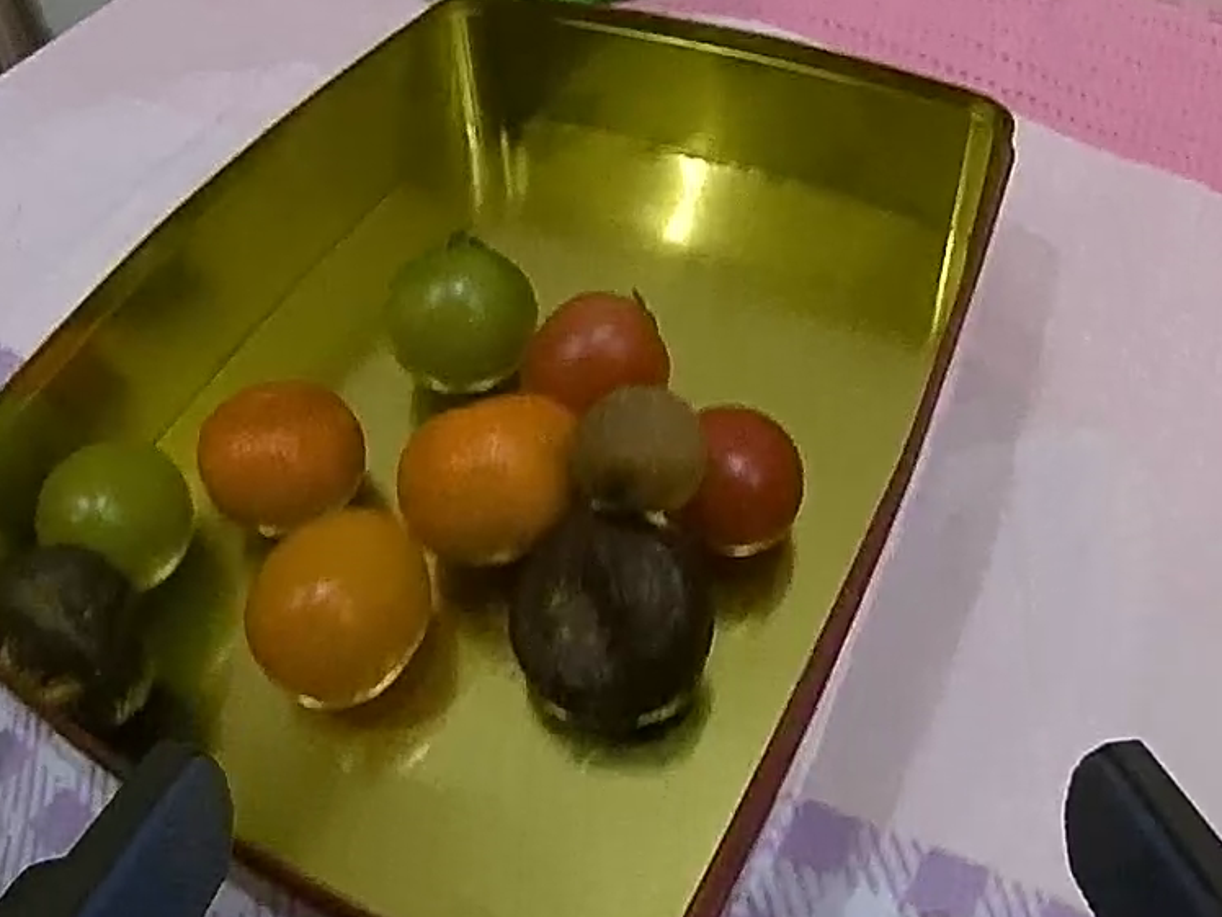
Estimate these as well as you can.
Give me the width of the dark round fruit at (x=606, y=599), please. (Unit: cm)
I'd put it at 4 centimetres.
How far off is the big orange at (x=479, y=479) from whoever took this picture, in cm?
It's roughly 19 centimetres from the lens.
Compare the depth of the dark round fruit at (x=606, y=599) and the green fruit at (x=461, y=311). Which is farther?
The farther one is the green fruit.
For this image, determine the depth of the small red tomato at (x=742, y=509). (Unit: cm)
Its depth is about 20 centimetres.
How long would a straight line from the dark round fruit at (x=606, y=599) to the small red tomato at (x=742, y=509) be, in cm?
About 4 centimetres apart.
